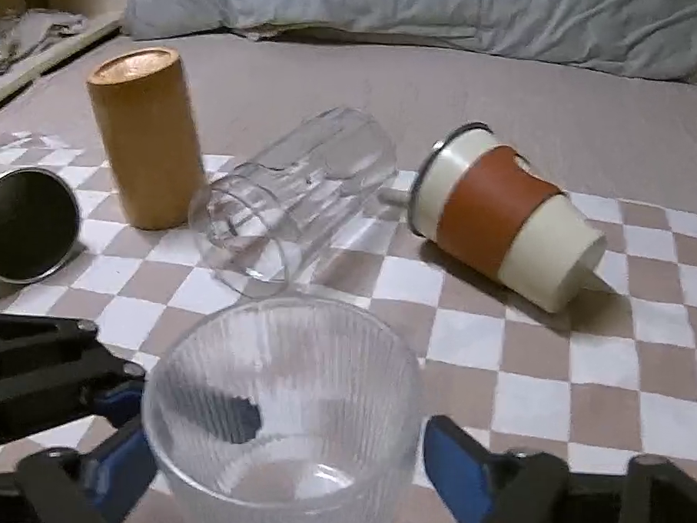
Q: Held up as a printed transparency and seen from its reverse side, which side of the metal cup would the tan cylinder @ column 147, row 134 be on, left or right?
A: Left
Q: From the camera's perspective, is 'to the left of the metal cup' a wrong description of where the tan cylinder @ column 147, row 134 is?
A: Yes
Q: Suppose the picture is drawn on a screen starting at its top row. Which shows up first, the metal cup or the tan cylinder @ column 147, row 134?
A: The tan cylinder
